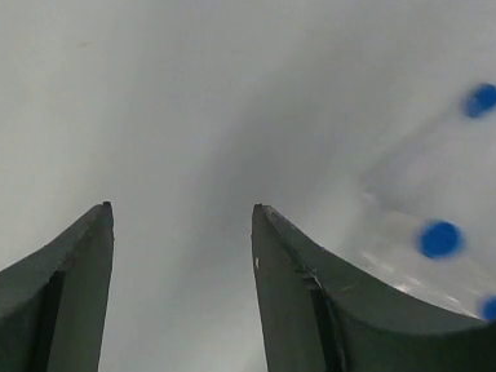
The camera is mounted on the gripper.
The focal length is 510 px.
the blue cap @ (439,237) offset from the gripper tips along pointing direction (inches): 2
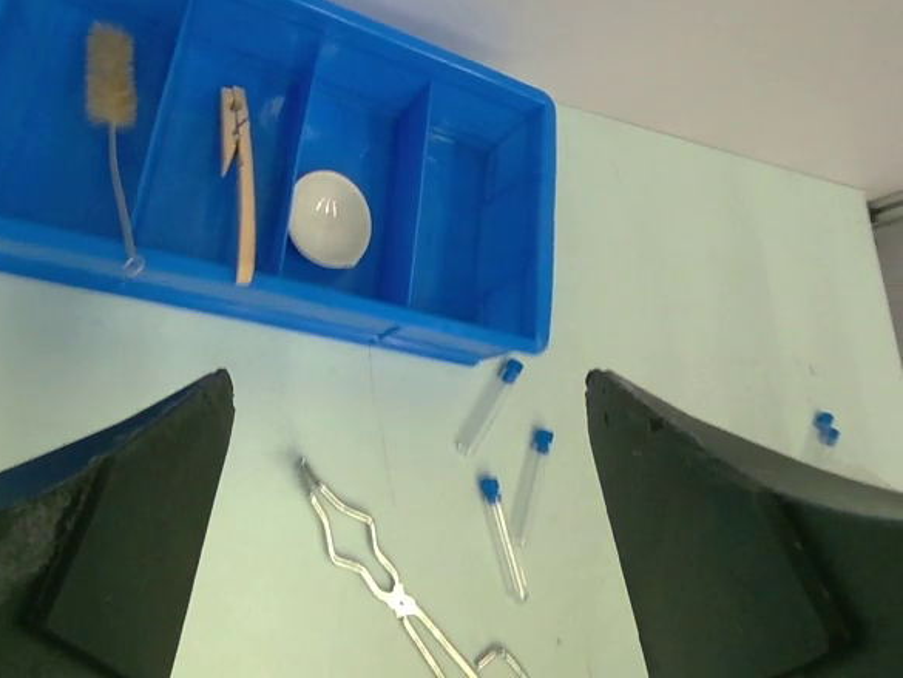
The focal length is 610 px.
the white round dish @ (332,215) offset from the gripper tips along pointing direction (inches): 9
